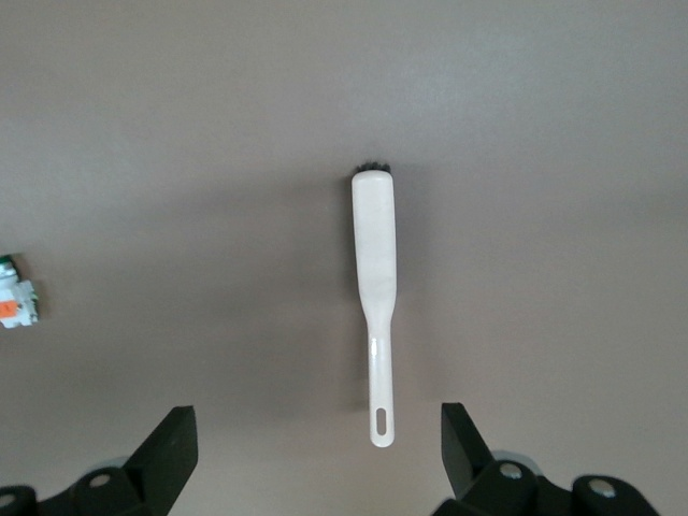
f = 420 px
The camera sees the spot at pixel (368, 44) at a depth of 39.3 cm.
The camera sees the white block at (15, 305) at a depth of 47.1 cm.
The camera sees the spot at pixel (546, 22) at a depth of 37.9 cm.
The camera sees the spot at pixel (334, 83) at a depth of 40.5 cm.
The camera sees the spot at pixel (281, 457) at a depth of 53.9 cm.
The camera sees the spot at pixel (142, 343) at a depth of 50.2 cm.
